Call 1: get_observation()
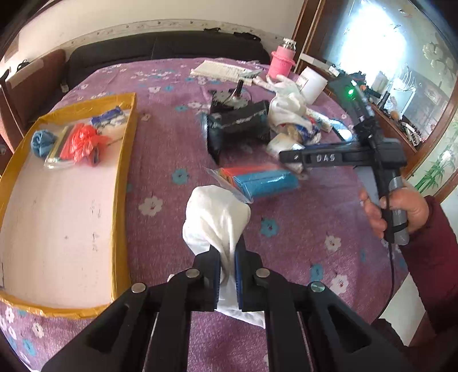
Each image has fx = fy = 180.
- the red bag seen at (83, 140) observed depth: 16.4cm
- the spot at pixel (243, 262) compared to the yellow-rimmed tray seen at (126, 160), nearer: the spot at pixel (243, 262)
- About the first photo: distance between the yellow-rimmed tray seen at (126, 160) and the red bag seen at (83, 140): 8.2cm
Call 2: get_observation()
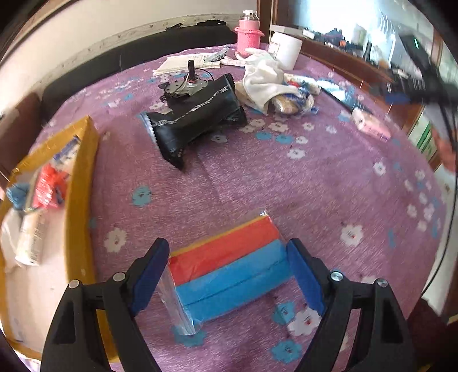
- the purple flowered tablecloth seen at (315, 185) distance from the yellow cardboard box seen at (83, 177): 24.5cm
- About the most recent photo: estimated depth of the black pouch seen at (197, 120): 15.8cm
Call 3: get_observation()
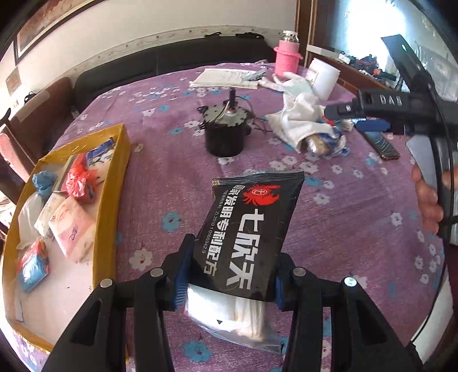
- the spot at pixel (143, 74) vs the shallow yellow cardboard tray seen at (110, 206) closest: the shallow yellow cardboard tray seen at (110, 206)
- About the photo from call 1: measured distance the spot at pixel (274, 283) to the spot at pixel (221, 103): 23.6cm
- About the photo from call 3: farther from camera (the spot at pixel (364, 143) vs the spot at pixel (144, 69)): the spot at pixel (144, 69)
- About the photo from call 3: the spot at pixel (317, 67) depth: 32.1cm
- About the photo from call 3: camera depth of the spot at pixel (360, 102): 10.3cm
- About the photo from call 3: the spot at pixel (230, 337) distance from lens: 7.1cm
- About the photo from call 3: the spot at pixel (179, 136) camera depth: 26.7cm
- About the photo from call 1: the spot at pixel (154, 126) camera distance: 25.1cm
